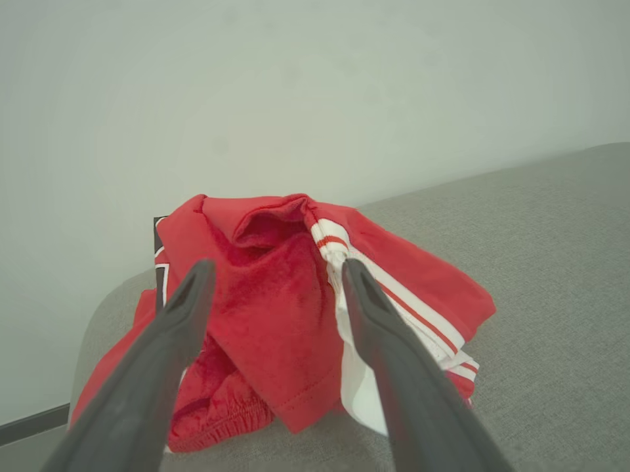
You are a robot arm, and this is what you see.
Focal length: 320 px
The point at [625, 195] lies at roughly 0.391 m from the camera.
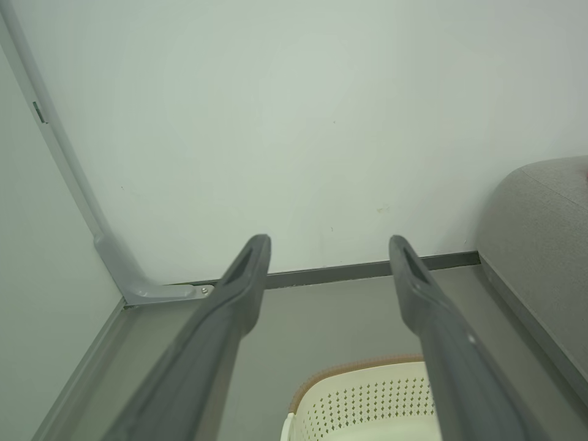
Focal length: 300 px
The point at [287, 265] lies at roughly 0.780 m from the camera.
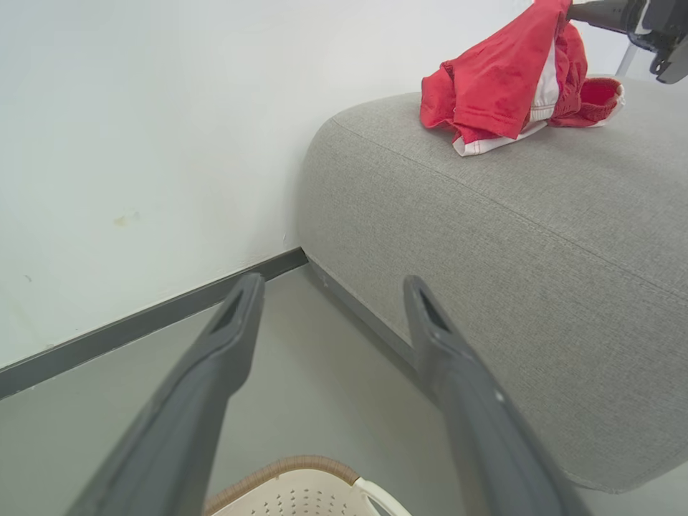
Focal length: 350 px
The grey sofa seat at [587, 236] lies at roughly 0.305 m from the camera.
